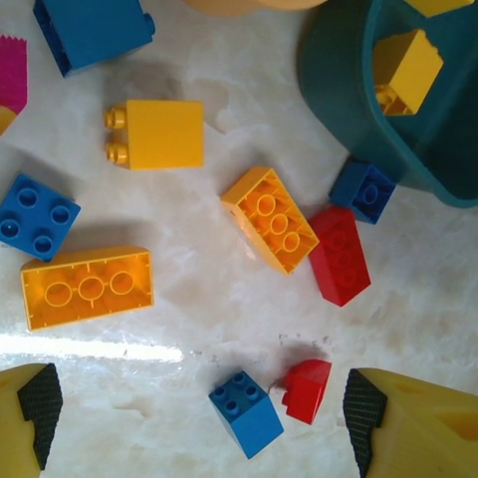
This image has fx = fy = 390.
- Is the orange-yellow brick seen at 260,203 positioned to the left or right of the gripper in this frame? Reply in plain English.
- Right for the orange-yellow brick seen at 260,203.
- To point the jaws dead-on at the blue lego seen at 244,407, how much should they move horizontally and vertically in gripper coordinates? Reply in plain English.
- You'd move 2.8 centimeters to the right and 13.7 centimeters down.
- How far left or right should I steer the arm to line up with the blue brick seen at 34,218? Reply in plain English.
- Maybe 7.8 centimeters to the left.
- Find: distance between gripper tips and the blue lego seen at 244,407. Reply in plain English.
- Something like 17.9 centimeters.
